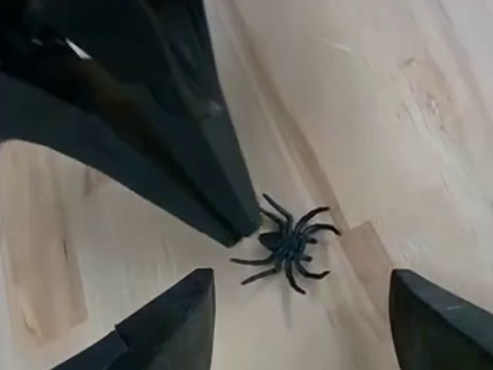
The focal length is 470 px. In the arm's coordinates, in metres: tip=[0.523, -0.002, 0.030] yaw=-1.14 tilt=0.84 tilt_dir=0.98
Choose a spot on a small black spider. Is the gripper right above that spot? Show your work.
Small black spider: pixel (286, 242)
Going straight down, the gripper lands at: (349, 306)
Gap right in the image ≈ -0.018 m
Gap up in the image ≈ 0.020 m
Image right, in the arm's axes = (cos(yaw), sin(yaw)) = (cos(-1.14), sin(-1.14)) = (0.418, -0.909)
Image up, in the arm's axes = (-sin(yaw), cos(yaw)) = (0.909, 0.418)
Move = gap right × image right + gap up × image up = -0.018 × (0.418, -0.909) + 0.020 × (0.909, 0.418) = (0.011, 0.025) m
New position = tip + move = (0.523, -0.002) + (0.011, 0.025) = (0.534, 0.023) m
Distance to move = √(0.011² + 0.025²) = 0.027 m
Lined up (within 0.02 m)? 0.027 ≥ 0.02, so no
